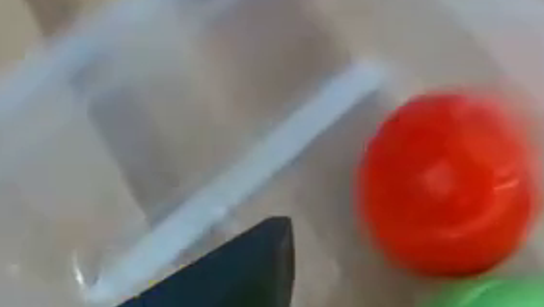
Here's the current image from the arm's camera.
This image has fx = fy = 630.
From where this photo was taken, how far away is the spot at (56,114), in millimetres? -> Roughly 222 millimetres
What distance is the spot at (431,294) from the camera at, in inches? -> Roughly 8 inches
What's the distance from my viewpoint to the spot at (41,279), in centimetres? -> Roughly 21 centimetres
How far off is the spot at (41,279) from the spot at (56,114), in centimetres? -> Roughly 5 centimetres
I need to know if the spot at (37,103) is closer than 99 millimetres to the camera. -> No
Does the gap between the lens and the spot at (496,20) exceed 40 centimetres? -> No
